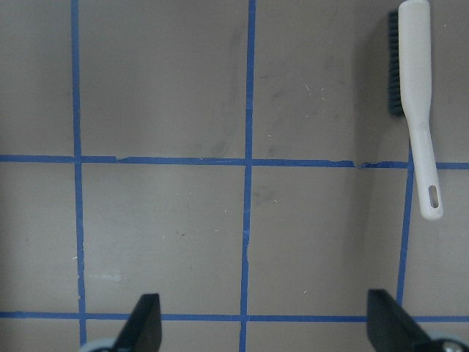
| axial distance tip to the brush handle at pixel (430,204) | 10 in. |
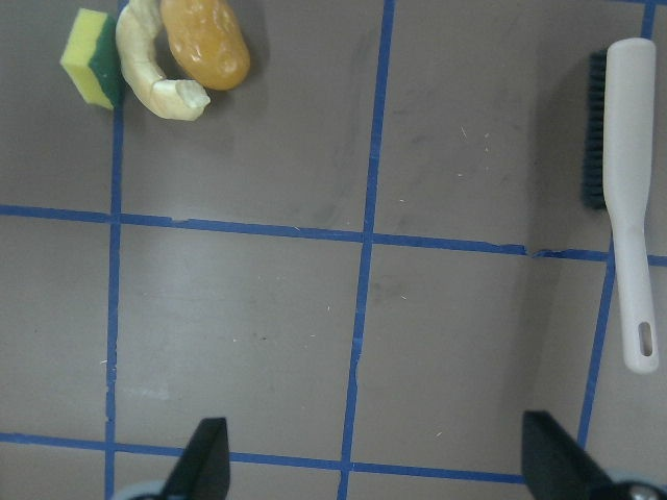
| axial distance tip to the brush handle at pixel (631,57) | 10 in. |
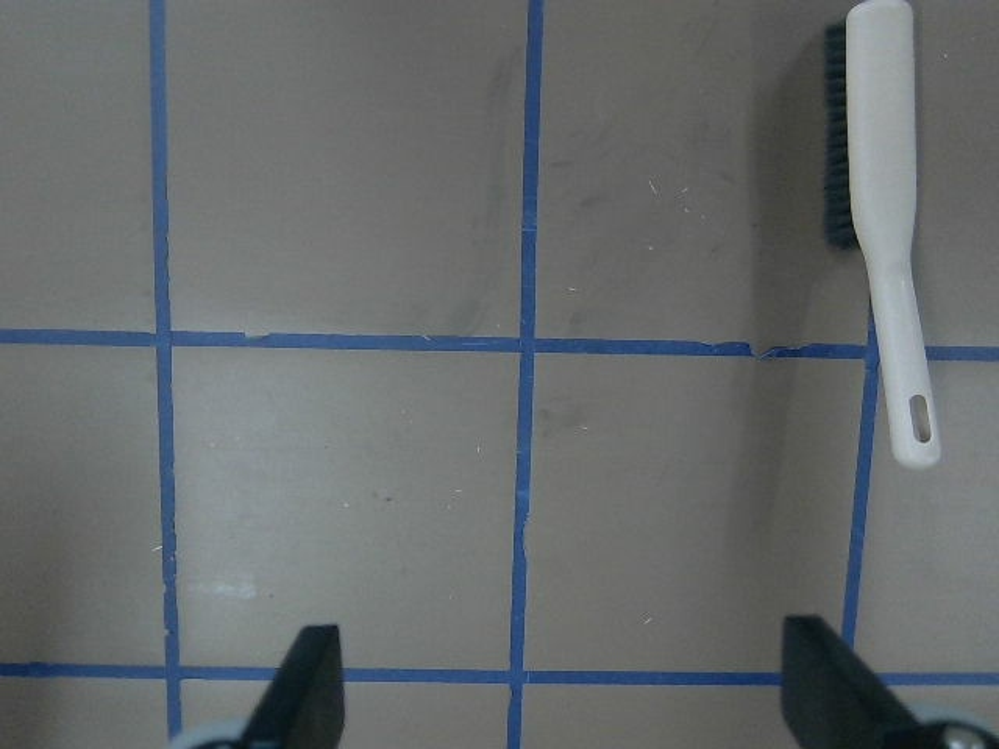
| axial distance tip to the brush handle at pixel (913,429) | 10 in. |
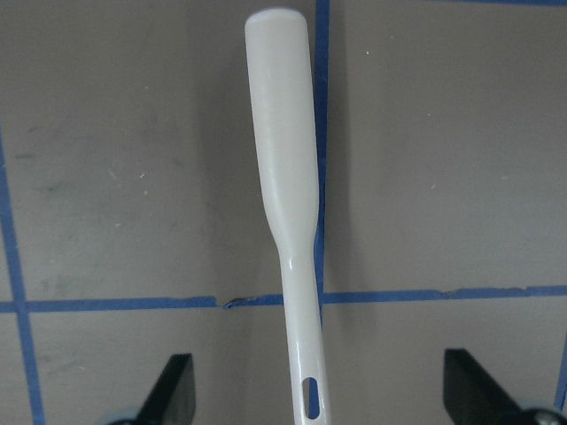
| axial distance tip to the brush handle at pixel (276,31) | 4 in. |
